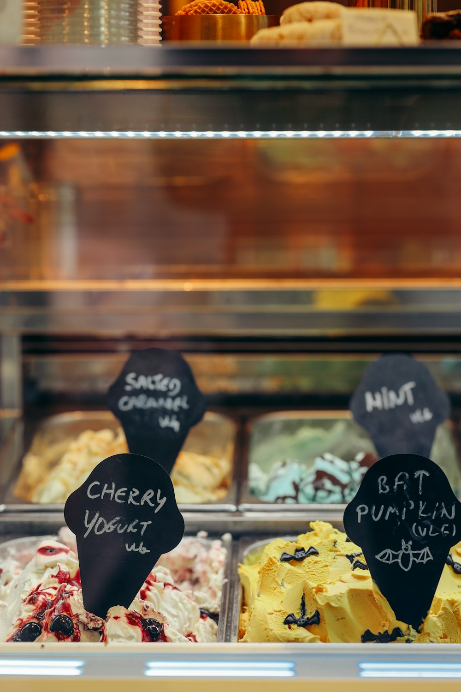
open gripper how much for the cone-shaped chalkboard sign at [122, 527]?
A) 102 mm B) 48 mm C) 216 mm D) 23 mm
A) 102 mm
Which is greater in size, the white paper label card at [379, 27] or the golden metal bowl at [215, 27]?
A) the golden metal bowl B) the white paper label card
A) the golden metal bowl
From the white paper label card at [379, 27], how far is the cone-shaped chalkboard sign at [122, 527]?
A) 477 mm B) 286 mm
A) 477 mm
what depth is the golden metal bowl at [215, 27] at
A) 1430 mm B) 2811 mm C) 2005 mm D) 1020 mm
D) 1020 mm
